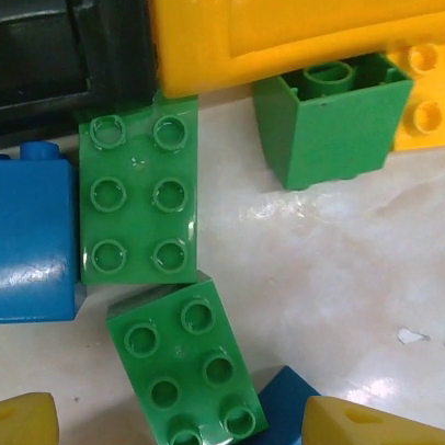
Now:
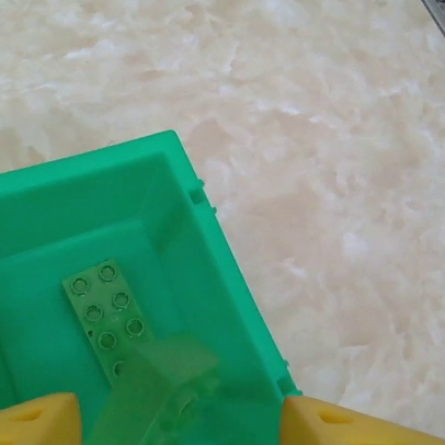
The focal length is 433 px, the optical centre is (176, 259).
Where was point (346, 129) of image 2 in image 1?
out of view
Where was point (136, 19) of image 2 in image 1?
out of view
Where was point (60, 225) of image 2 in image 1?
out of view
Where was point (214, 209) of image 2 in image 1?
out of view
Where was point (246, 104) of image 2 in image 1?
out of view
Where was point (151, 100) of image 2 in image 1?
out of view
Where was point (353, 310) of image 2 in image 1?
out of view
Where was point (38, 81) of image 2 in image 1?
out of view
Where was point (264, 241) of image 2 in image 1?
out of view
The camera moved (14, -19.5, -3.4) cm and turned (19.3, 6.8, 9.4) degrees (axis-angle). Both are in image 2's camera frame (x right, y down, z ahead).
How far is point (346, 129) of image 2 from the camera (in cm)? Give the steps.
Match in image 1: out of view, so can't triangulate
Depth by eye ≈ 32.2 cm
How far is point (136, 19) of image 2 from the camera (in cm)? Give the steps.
Match in image 1: out of view, so can't triangulate
Depth by eye ≈ 30.8 cm
